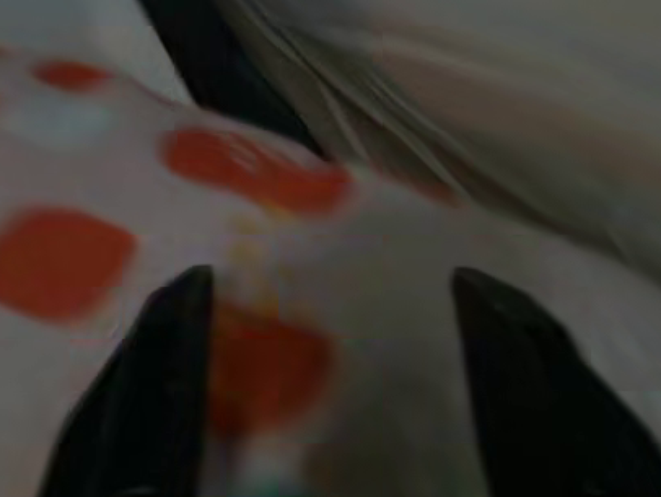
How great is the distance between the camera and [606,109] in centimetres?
22.1

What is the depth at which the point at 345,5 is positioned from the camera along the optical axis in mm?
296

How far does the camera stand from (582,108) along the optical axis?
226 mm

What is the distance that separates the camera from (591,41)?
0.750ft

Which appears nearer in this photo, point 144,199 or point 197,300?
point 197,300

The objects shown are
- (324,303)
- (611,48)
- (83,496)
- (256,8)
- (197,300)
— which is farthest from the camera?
(256,8)

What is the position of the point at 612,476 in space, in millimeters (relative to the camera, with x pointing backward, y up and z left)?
(-76, -25, -30)

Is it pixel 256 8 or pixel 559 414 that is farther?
pixel 256 8

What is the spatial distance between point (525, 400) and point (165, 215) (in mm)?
83

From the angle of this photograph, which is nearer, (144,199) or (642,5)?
(144,199)

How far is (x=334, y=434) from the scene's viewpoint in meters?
0.118

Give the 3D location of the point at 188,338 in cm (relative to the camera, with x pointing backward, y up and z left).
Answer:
(-8.9, -1.2, 2.0)

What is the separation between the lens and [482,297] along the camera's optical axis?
103 mm

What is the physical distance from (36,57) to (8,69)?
11 mm

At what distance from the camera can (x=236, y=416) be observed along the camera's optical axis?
0.112 m

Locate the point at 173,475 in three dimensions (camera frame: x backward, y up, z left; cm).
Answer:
(-7.4, -2.5, 1.8)

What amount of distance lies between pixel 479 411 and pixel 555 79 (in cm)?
16.6

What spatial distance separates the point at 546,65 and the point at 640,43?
30mm

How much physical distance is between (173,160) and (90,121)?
0.079 ft

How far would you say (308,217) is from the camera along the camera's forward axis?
0.149m

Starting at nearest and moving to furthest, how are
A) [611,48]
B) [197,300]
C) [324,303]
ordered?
1. [197,300]
2. [324,303]
3. [611,48]

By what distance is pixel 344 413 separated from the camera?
0.119 meters
